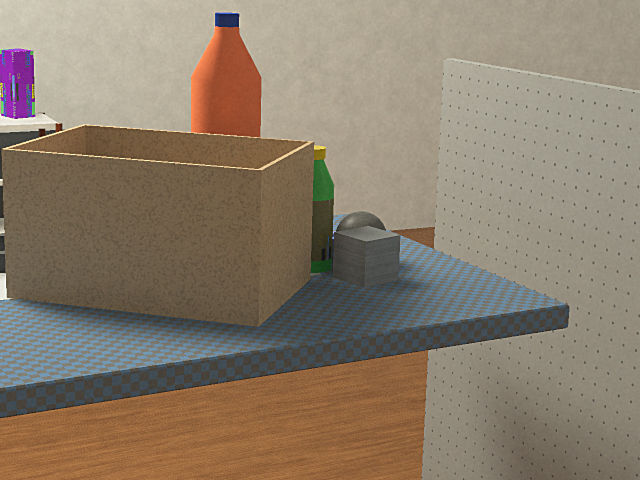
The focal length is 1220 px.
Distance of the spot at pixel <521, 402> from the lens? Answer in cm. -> 180
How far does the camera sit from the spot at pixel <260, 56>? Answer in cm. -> 518
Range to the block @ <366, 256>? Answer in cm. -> 146
